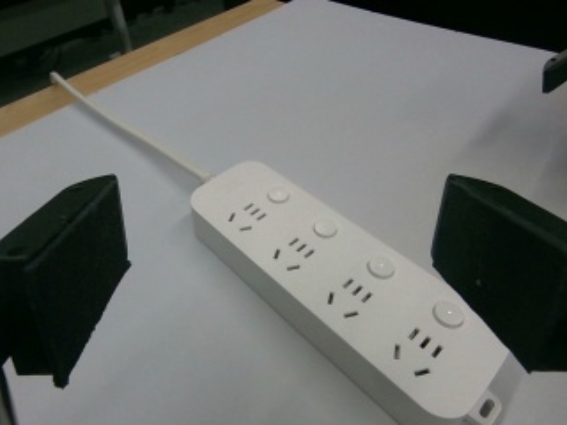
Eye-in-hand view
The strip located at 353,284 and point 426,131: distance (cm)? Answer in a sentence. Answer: The estimated distance from point 426,131 to the strip located at 353,284 is 21.6 centimetres.
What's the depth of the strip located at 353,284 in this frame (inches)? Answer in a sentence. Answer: From the lens, the strip located at 353,284 is about 8.7 inches away.
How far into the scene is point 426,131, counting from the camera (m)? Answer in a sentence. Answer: Along the camera's viewing axis, point 426,131 is 0.376 metres out.
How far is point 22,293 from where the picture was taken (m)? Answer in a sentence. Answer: In camera coordinates, point 22,293 has a depth of 0.062 metres.
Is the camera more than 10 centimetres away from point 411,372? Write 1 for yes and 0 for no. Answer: 1
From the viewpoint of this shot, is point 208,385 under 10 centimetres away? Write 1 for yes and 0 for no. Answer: 0
